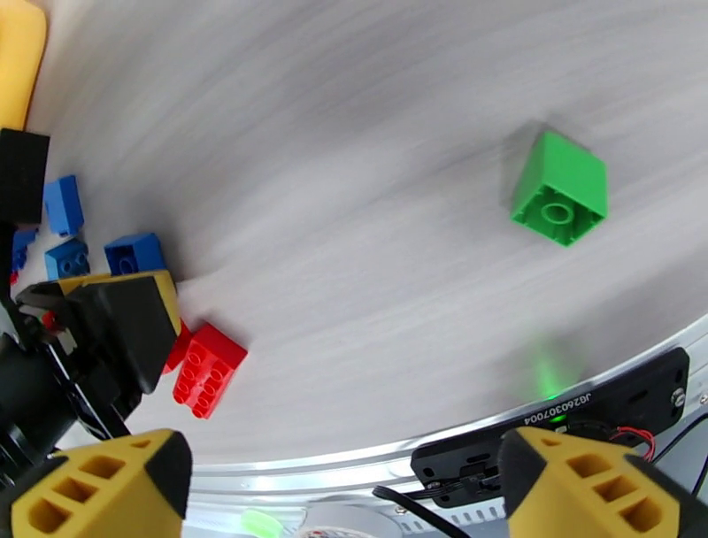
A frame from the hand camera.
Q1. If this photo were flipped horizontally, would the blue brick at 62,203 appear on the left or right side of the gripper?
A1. right

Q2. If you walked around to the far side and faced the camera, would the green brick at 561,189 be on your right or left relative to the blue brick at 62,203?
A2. left

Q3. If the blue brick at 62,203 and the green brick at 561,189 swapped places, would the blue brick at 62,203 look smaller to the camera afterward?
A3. no

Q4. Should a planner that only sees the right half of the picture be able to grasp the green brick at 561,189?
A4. yes

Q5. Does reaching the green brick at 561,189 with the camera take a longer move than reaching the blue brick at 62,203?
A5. no

